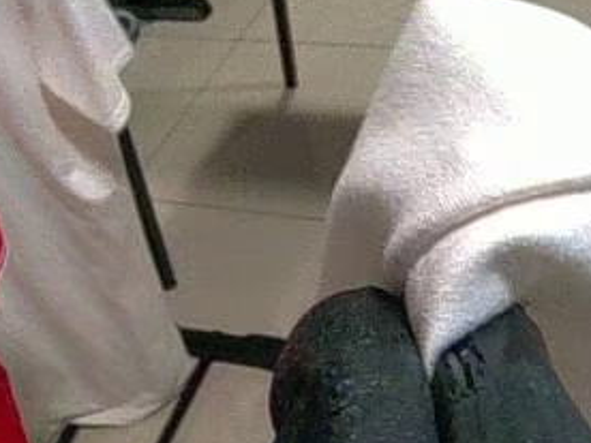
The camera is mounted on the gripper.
If I'm looking through this camera, how far away is the point at (178,411)?
120.1 centimeters
What depth would a depth sensor at the camera report for the point at (7,418)?
83.0 centimeters
What distance is the point at (390,382) from the camera at?
6.8 centimeters
In terms of distance from the camera, by what margin does the point at (99,439) exceed the point at (495,200)?
110.7 centimeters
